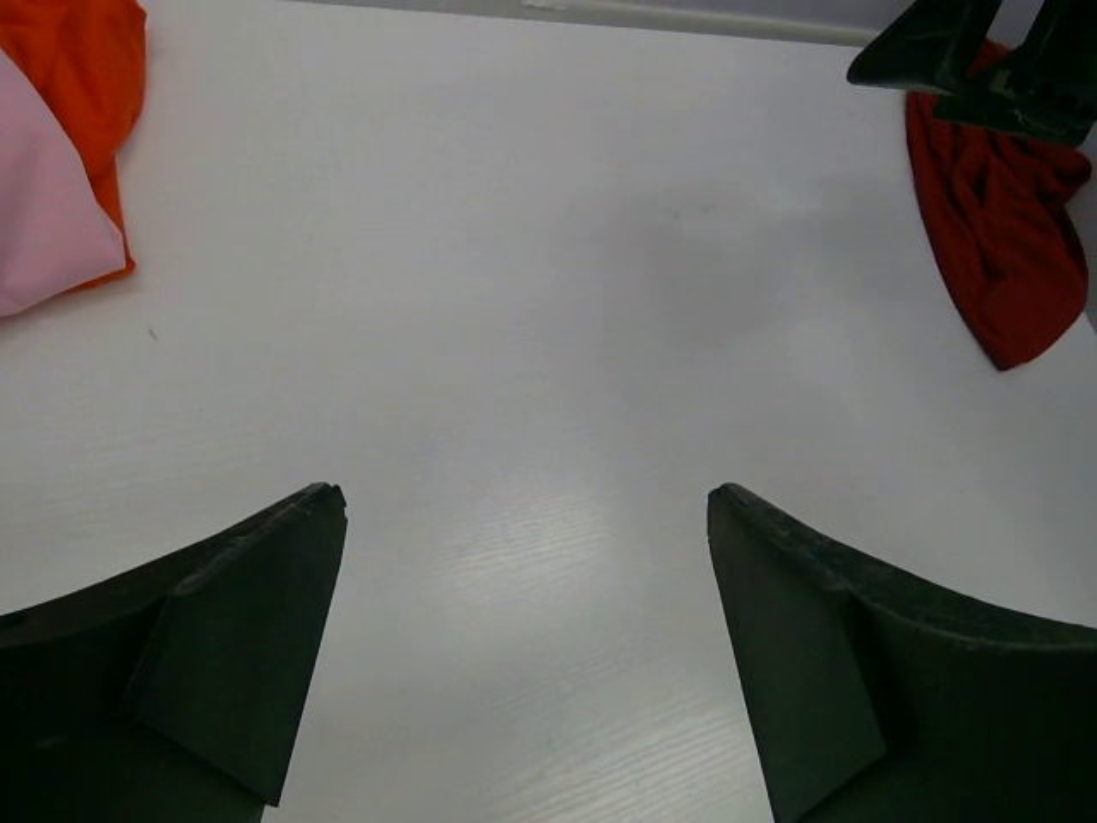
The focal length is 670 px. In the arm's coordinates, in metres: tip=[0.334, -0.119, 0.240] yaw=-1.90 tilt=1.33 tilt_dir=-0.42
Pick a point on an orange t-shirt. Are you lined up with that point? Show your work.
Orange t-shirt: at (77, 50)
Where the gripper would land if lowered straight down: (396, 626)
Offset right in the image ~ -0.206 m
Offset up in the image ~ 0.292 m
Image right, in the arm's axes = (cos(yaw), sin(yaw)) = (cos(-1.90), sin(-1.90)) = (-0.323, -0.946)
Image up, in the arm's axes = (-sin(yaw), cos(yaw)) = (0.946, -0.323)
Move = offset right * image right + offset up * image up = -0.206 * (-0.323, -0.946) + 0.292 * (0.946, -0.323) = (0.343, 0.101) m
Target = tip + move = (0.334, -0.119) + (0.343, 0.101) = (0.677, -0.018) m
Distance to move = sqrt(0.343**2 + 0.101**2) = 0.358 m
Lined up (within 0.02 m)? 0.358 >= 0.02, so no
